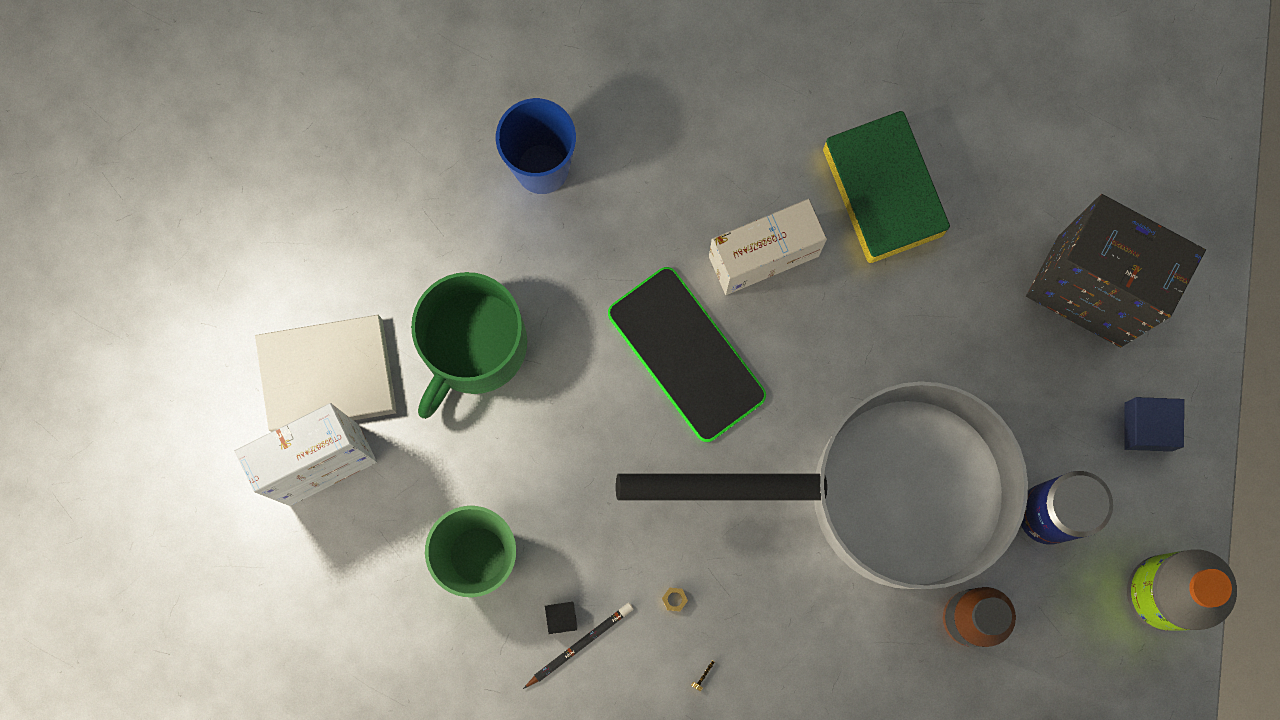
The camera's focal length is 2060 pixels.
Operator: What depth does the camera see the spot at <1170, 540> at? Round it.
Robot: About 1.8 m.
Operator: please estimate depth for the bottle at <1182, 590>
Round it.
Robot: Depth: 1.6 m.
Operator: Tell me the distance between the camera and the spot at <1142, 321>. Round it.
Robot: Depth: 1.7 m.
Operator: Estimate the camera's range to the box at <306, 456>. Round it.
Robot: That's 1.6 m.
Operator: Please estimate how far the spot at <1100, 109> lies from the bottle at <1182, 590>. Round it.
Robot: Estimated: 0.4 m.
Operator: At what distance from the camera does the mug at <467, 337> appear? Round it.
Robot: Around 1.8 m.
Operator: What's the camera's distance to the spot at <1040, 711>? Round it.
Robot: Close to 1.7 m.
